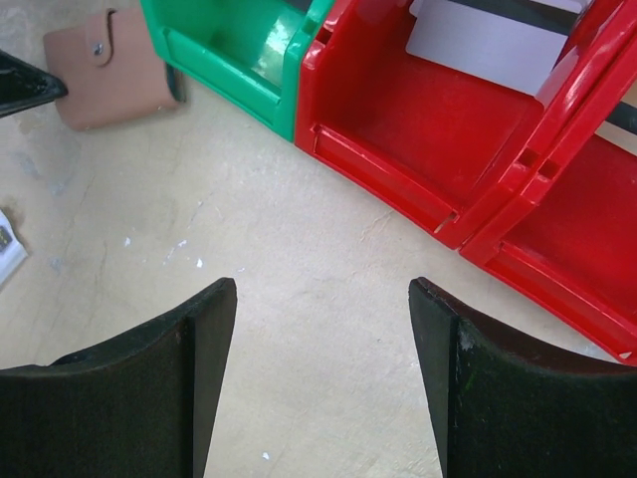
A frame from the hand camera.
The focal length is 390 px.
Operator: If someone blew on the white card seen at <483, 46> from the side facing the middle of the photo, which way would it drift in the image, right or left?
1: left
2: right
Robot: 2: right
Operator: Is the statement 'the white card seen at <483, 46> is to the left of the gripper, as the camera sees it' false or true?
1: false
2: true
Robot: 1: false
